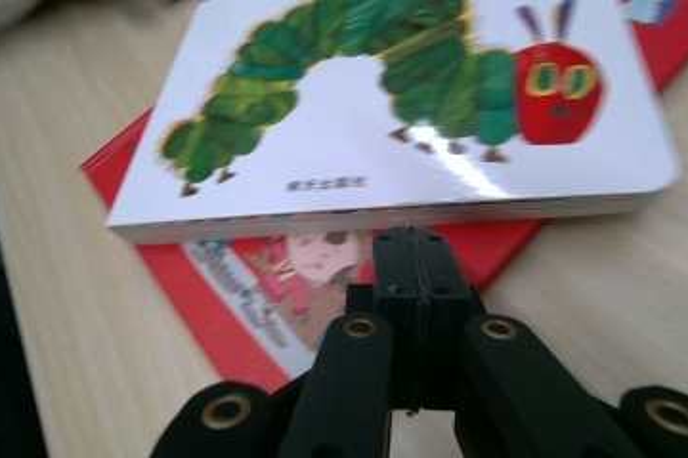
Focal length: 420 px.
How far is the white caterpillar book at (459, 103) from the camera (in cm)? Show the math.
True size ≈ 17.7 cm
Opposite edges: (149, 124), (652, 91)
Apparent size = sqrt((652 - 149)^2 + (124 - 91)^2) = 504 px
Depth = focal length * true size / apparent size = 420 * 17.7 / 504 = 14.8 cm
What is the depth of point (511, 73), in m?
0.135
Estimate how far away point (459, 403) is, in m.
0.073
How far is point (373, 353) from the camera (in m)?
0.061
